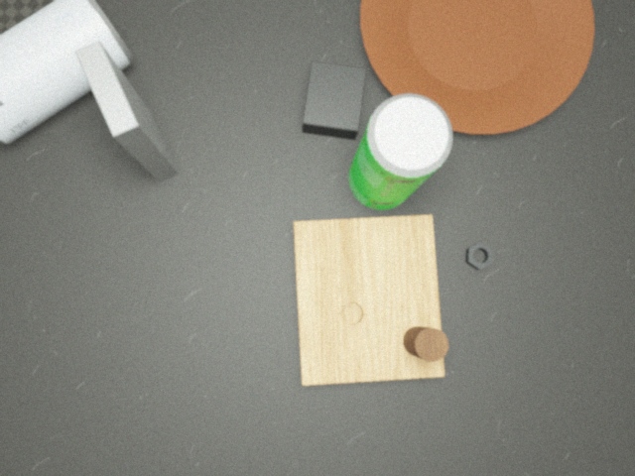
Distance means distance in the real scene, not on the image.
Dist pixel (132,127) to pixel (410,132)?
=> approximately 16.8cm
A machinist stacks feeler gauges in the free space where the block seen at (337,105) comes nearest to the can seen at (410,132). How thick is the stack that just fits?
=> approximately 1.2cm
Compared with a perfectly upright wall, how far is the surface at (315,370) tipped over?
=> approximately 90 degrees
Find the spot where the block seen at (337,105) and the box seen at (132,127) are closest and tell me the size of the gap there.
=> approximately 10.6cm
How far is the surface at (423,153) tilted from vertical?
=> approximately 90 degrees
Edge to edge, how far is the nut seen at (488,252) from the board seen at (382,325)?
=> approximately 2.8cm
